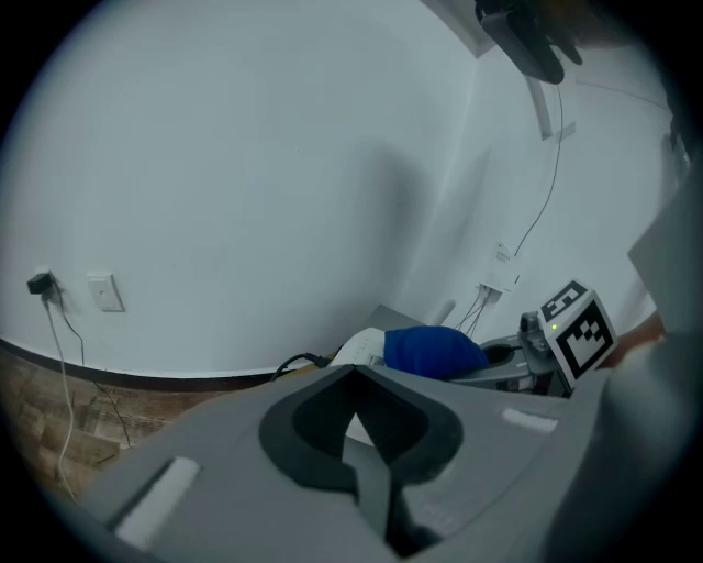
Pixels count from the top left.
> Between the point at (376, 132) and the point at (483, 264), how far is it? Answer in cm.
Around 62.8 cm.
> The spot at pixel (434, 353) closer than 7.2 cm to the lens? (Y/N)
N
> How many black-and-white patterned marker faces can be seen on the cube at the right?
Two marker faces
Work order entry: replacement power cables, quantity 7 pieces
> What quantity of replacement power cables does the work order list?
The work order lists 7 pieces.
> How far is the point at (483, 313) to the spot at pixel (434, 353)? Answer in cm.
My estimate is 87.0 cm.
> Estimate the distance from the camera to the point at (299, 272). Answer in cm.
I'd say 35.3 cm.
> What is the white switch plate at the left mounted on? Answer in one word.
Wall
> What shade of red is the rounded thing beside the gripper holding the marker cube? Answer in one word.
Blue
